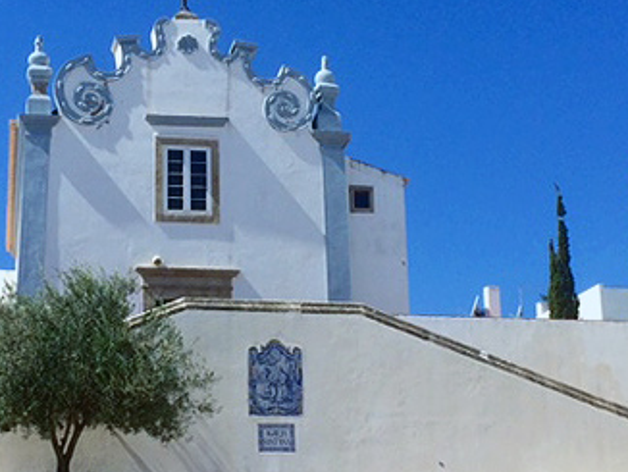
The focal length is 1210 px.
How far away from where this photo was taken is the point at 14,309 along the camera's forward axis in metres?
18.1

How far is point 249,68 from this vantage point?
27825mm

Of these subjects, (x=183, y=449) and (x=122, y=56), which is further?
(x=122, y=56)

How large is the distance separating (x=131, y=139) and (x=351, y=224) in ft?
17.8

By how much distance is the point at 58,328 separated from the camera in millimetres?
17820

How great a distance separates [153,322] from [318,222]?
8.56 m

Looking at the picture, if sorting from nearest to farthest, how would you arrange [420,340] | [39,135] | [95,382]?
[95,382]
[420,340]
[39,135]

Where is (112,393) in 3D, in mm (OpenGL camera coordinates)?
(-2959, -2323, -17639)

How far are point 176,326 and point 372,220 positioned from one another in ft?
29.5

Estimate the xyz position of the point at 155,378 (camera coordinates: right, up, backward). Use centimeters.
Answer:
(-239, -215, -1811)

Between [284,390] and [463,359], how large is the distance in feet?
11.2

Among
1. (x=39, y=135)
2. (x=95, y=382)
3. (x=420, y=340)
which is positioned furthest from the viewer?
(x=39, y=135)

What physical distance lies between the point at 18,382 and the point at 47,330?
88cm

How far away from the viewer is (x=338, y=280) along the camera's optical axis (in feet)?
88.3

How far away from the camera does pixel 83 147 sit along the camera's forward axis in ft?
85.9

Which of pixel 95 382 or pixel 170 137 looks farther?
pixel 170 137

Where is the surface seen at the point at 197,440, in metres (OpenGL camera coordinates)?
(-1.94, -3.40, -20.04)

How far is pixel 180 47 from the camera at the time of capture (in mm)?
27441

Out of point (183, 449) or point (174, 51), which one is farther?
point (174, 51)

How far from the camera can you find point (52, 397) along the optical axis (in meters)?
17.6

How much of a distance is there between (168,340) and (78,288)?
1.65 meters

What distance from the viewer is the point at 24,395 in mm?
17508

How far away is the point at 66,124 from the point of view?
86.1 feet
